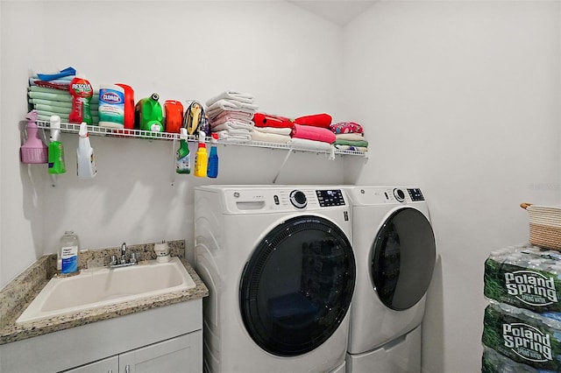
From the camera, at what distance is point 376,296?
59.8 inches

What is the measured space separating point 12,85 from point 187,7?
1.18m

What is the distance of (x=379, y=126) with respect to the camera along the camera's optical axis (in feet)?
7.40

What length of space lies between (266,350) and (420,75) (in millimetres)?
2108

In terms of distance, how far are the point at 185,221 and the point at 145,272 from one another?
1.30ft

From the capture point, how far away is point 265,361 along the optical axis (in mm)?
1221

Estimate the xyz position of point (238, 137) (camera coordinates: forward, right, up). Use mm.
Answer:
(1620, -260, 309)

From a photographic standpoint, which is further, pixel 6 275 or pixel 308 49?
pixel 308 49

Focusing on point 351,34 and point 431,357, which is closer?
point 431,357

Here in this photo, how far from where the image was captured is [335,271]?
136 centimetres

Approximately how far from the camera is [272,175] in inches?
86.4

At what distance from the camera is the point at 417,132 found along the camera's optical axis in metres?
1.98

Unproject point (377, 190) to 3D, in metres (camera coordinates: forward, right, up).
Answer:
(1.64, 0.61, -0.02)

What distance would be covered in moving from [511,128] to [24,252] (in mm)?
2659

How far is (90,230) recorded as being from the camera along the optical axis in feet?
5.02

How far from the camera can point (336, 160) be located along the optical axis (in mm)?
2570

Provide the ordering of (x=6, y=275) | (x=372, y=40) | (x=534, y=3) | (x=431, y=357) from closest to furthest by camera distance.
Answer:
1. (x=6, y=275)
2. (x=534, y=3)
3. (x=431, y=357)
4. (x=372, y=40)

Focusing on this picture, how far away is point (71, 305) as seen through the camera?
4.45 feet

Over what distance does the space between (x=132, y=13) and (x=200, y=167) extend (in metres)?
1.11

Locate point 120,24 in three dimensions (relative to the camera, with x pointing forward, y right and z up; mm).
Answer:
(1606, -990, 1007)

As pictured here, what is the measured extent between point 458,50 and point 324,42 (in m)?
1.18

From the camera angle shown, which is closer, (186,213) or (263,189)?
(263,189)

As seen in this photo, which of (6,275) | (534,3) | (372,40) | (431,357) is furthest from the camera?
(372,40)
